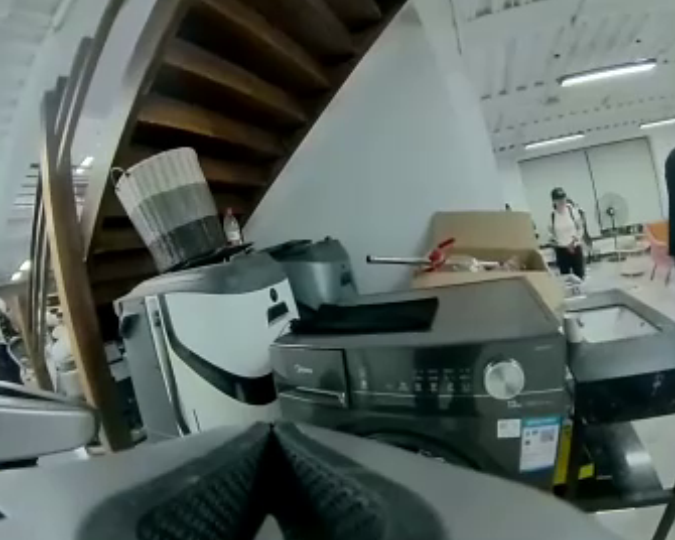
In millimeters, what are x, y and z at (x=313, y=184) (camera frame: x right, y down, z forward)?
(-162, -611, 2123)

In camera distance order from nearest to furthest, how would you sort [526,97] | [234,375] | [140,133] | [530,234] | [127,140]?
[234,375] < [127,140] < [140,133] < [530,234] < [526,97]

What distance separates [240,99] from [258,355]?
1.358 metres

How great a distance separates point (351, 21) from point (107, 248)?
2066 mm

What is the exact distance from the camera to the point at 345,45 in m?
1.681

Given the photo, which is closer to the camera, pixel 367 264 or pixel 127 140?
pixel 127 140

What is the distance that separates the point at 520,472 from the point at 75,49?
7.648ft

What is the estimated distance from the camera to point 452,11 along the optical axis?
1.641 meters

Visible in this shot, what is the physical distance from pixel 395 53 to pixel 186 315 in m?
2.033

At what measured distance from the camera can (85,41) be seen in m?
0.993

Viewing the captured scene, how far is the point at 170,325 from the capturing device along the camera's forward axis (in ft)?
3.084

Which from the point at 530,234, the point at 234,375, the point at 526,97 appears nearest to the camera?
the point at 234,375

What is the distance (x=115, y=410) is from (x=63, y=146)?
155.1 cm

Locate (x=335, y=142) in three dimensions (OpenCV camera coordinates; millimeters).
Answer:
(3, -879, 2019)

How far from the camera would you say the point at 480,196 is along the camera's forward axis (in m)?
1.863

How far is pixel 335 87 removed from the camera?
74.50 inches

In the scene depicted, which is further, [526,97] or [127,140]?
[526,97]

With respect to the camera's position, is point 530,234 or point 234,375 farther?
point 530,234

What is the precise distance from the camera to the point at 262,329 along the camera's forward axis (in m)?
1.025

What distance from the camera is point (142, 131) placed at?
120.9 centimetres

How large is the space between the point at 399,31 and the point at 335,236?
1.484m

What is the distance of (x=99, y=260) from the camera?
1.608 meters

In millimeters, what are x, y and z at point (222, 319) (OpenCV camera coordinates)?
(-370, 162, 931)
